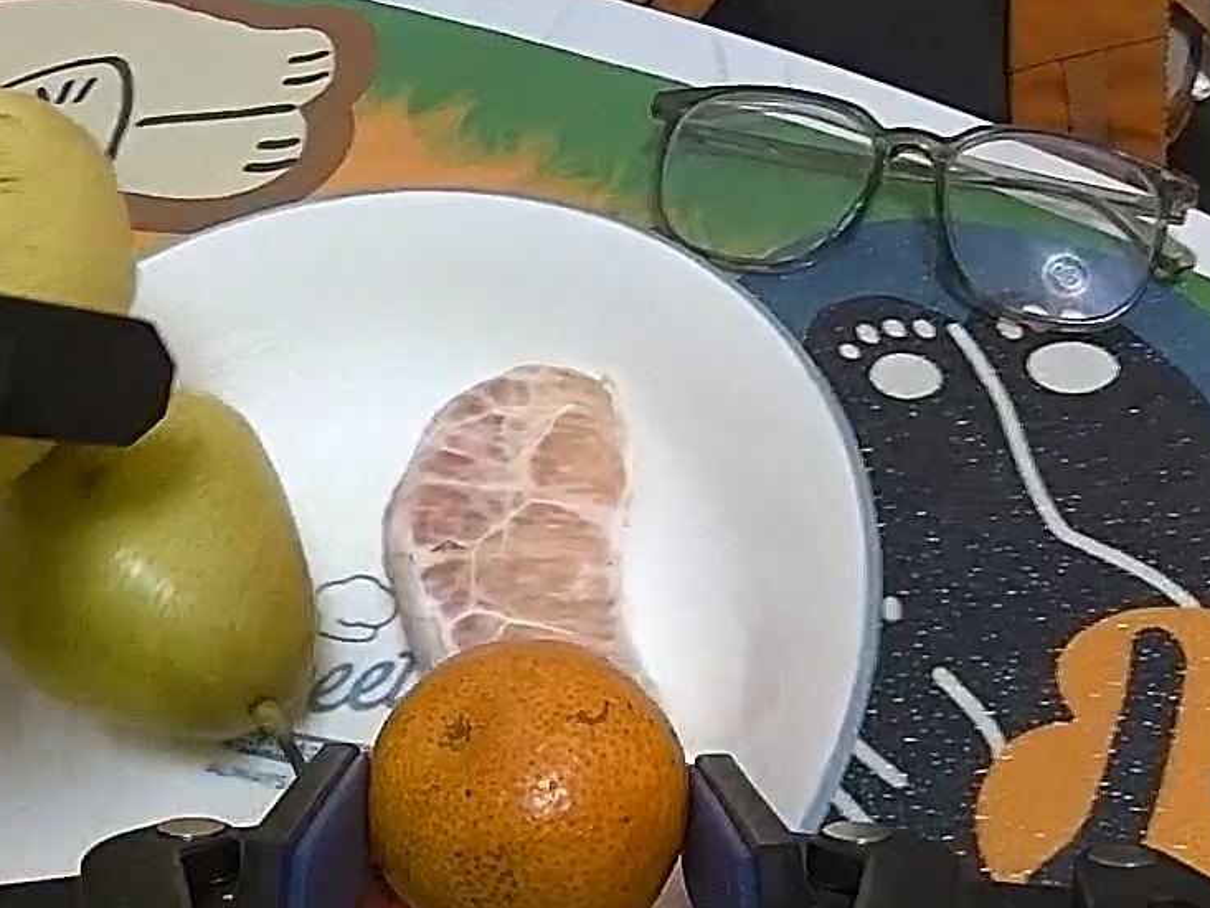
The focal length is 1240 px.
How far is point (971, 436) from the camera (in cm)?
25.0
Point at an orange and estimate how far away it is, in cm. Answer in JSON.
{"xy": [529, 778], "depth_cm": 12.8}
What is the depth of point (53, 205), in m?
0.174
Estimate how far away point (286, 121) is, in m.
0.378
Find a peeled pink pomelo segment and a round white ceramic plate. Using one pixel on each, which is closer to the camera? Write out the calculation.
Peeled pink pomelo segment: pixel (509, 502), depth ≈ 22.8 cm
Round white ceramic plate: pixel (344, 316), depth ≈ 26.9 cm
Compare the depths: 22.8 < 26.9
Closer to the camera: peeled pink pomelo segment
